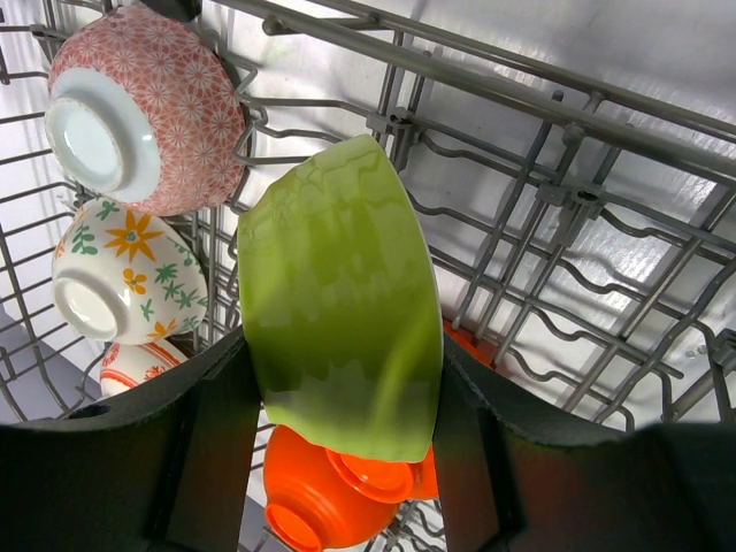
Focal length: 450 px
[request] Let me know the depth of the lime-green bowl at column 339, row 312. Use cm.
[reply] I'd estimate 10.9 centimeters.
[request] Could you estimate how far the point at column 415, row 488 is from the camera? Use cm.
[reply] About 22.0 centimeters.
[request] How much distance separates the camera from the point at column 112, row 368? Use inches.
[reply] Depth: 14.3 inches.
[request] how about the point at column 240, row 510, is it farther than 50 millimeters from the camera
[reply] Yes.
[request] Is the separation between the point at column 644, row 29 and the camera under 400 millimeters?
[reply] Yes.
